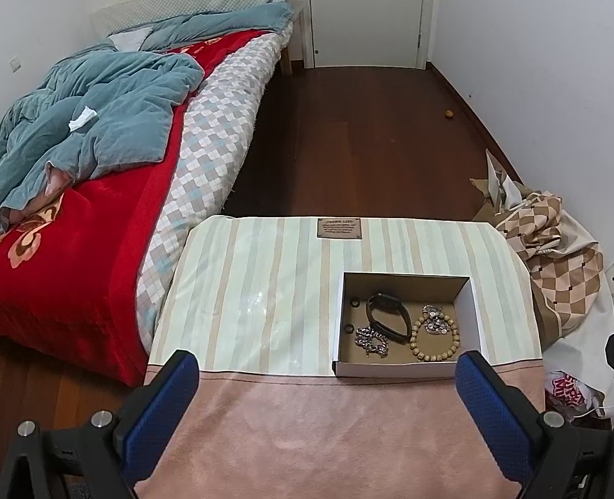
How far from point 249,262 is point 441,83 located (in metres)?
2.071

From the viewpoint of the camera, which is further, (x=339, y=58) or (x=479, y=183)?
(x=339, y=58)

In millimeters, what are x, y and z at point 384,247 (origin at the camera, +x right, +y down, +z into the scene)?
(127, -4, 504)

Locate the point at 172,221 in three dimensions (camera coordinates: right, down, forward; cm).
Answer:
(-25.1, -5.4, 54.6)

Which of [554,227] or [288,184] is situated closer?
[554,227]

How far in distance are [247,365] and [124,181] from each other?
0.494 metres

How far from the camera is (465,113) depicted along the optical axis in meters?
1.567

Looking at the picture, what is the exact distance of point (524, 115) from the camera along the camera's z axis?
39.71 inches

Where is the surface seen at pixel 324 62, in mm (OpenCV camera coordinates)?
(117, -1431, 2082)

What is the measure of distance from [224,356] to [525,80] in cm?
143.5

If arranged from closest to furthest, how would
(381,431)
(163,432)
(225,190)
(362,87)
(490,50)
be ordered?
1. (163,432)
2. (381,431)
3. (225,190)
4. (490,50)
5. (362,87)

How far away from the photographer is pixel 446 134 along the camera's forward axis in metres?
1.478

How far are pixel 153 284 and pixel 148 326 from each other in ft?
0.230

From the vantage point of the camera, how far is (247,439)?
1.123 ft

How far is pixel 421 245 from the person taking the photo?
1.637 ft

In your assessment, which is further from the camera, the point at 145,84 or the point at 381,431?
the point at 145,84

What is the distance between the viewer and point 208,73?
3.244 ft

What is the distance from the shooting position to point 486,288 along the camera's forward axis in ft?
1.440

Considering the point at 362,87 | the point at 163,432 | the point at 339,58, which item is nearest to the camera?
the point at 163,432

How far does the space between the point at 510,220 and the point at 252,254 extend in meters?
0.732

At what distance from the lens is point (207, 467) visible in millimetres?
319

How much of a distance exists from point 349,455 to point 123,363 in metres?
0.456

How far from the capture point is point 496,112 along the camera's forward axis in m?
1.235
